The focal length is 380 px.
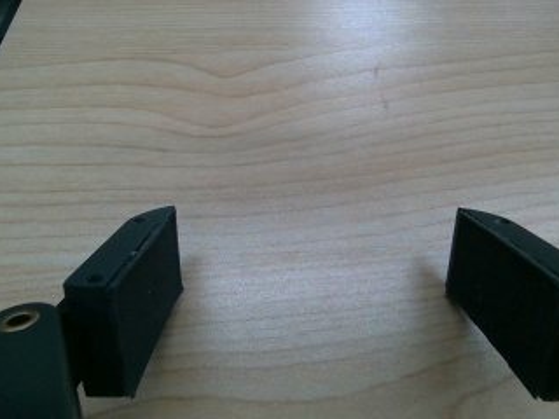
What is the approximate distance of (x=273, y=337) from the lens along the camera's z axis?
0.096m

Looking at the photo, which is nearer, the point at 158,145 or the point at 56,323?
the point at 56,323

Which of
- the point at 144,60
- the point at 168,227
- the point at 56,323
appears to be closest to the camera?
the point at 56,323

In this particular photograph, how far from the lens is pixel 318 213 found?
114 mm

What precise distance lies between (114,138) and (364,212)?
87 millimetres

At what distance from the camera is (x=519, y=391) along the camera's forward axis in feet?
0.297

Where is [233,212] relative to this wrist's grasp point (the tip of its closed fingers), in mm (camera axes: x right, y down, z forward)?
(-25, -6, 2)

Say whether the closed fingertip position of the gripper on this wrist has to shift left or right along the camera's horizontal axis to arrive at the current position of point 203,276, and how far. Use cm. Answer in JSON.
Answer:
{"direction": "left", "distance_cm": 3.2}

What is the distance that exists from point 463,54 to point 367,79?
1.69 inches

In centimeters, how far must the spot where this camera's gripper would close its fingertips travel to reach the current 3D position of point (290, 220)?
0.8

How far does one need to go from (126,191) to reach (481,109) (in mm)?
126

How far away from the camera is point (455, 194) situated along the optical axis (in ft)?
0.387

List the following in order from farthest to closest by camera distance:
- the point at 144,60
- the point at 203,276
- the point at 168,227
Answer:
1. the point at 144,60
2. the point at 203,276
3. the point at 168,227

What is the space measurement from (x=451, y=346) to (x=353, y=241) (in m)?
0.037

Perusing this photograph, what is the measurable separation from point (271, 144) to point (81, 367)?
8.6 cm

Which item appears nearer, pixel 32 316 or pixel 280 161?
pixel 32 316

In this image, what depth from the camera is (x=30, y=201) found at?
4.56 inches

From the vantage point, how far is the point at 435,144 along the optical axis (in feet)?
0.419

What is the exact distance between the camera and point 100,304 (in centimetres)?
6.0

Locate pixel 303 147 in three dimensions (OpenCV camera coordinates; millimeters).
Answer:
(8, -21, 127)

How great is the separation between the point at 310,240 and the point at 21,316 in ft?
0.234

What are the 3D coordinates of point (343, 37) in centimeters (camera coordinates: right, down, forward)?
(2.6, -7.1, 15.5)

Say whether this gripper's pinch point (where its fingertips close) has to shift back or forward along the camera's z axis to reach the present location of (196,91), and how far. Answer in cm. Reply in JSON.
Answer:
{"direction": "forward", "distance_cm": 2.7}

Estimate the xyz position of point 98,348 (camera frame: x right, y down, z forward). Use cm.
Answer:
(-3.0, 2.3, 6.3)

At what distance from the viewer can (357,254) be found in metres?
0.108

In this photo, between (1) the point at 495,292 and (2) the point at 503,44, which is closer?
(1) the point at 495,292

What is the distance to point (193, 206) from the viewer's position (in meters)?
0.115
